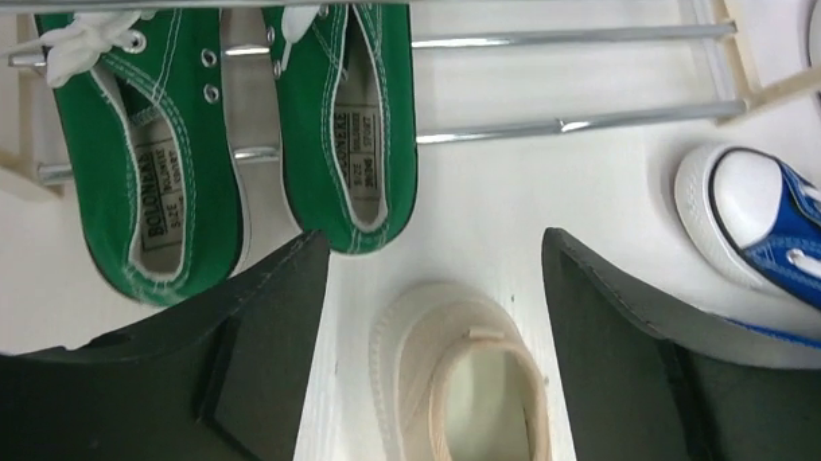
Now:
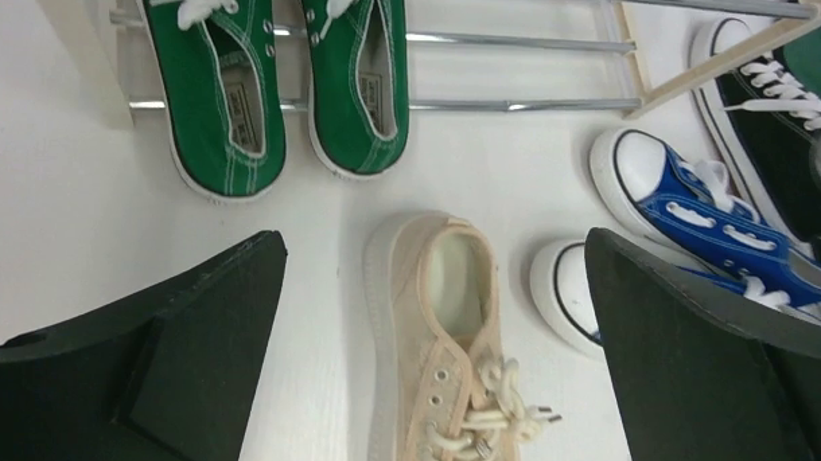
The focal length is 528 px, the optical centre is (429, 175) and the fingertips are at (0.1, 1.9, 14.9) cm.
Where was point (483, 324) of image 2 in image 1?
out of view
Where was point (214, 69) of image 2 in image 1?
[122, 134]
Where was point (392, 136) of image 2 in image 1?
[379, 223]
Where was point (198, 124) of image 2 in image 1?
[103, 218]
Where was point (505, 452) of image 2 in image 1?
out of view
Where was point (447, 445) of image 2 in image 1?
out of view
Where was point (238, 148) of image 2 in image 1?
[139, 269]
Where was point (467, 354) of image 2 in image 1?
out of view
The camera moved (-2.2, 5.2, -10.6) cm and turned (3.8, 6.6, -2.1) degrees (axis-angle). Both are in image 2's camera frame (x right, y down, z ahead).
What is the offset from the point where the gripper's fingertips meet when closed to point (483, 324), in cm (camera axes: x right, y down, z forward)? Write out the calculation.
Match in image 1: out of view, so can't triangulate
Depth ≈ 32.4 cm
Right of the camera = (x − centre x) × depth / focal length = (483 − 429) × 32.4 / 528 = 3.3 cm
Down from the camera = (y − centre y) × depth / focal length = (324 − 175) × 32.4 / 528 = 9.1 cm
Offset = (right, down, depth) − fingertips = (3.3, 9.1, 32.4) − (0.1, 1.9, 14.9) = (3.2, 7.2, 17.5) cm
Between the fingers? no
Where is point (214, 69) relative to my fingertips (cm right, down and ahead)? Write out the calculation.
Match in image 1: (122, 134)
Lens distortion: small
Without the rotation = (122, 134) rotated by (-3.8, -6.6, 2.1) degrees = (37, 154)
Shift in x = 37 − 214 = -177 px
Pixels from centre = 37 − 429 = -392 px
Depth = (focal length × move right − pixels from centre × move ahead) / shift = (528 × (-2.2) − (-392) × (-10.6)) / (-177) = (-1161.6 − 4155.2) / (-177) = -5316.8 / (-177) = 30.0 cm
Right of the camera ≈ -12.4 cm
Down from the camera ≈ -6.1 cm
Offset = (right, down, depth) − fingertips = (-12.4, -6.1, 30.0) − (0.1, 1.9, 14.9) = (-12.5, -8.0, 15.1) cm
Between the fingers? no
